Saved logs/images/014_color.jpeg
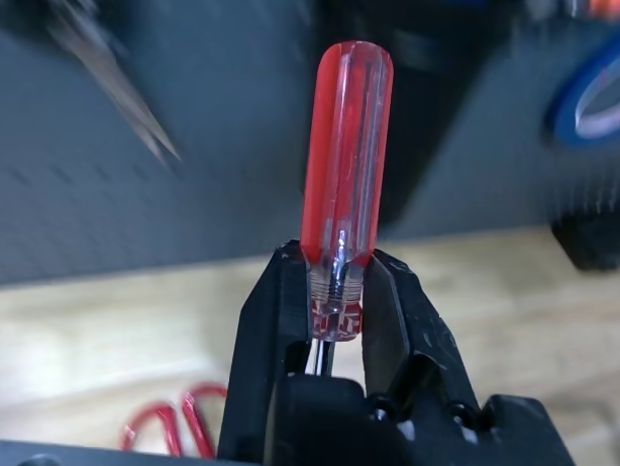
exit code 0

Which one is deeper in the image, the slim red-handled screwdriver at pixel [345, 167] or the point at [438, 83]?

the point at [438, 83]

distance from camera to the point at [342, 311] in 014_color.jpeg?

approximately 0.122 m

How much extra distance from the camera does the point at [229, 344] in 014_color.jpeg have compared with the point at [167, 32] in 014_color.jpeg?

approximately 0.179 m

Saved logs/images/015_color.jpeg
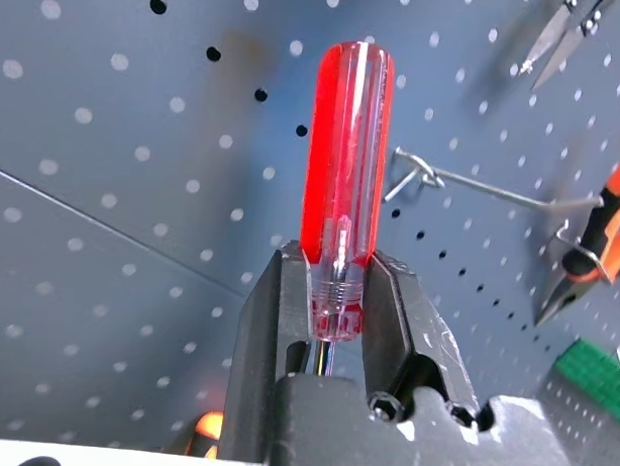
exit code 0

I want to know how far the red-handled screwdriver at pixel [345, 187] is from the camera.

approximately 0.105 m

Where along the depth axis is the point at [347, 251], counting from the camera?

approximately 0.107 m

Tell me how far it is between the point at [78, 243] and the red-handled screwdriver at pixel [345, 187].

approximately 0.115 m

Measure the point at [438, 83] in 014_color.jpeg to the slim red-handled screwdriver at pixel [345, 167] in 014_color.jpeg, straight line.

approximately 0.191 m

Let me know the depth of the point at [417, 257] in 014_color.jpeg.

approximately 0.470 m

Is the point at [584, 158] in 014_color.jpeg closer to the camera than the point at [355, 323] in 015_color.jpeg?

no

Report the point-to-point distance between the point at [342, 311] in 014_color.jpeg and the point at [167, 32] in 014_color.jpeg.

approximately 0.164 m

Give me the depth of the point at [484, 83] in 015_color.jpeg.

approximately 0.199 m

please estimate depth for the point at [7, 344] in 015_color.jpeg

approximately 0.162 m

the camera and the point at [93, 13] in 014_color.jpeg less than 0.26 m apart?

yes

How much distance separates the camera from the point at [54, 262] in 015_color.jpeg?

approximately 0.157 m

